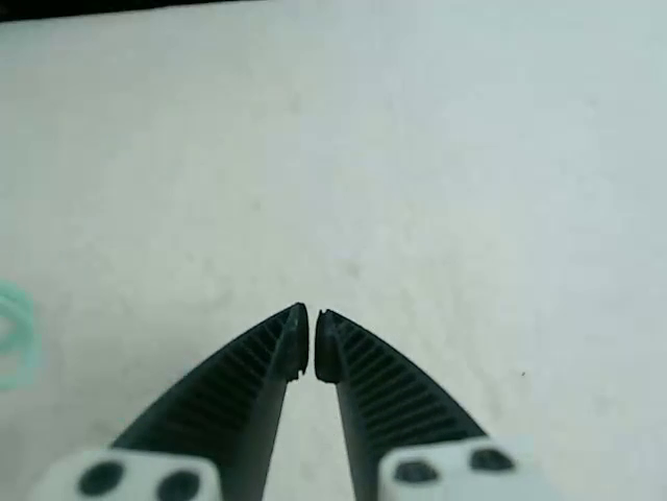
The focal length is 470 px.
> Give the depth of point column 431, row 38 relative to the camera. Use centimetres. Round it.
Maybe 33 cm.
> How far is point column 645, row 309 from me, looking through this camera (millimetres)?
It's roughly 239 mm from the lens.
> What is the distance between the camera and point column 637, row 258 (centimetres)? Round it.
It's about 25 cm away.
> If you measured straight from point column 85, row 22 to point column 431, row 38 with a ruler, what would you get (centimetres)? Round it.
That's roughly 25 cm.
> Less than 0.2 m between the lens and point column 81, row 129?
No
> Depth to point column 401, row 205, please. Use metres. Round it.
Around 0.27 m.
